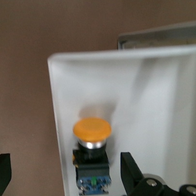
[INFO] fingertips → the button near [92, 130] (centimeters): 3.6
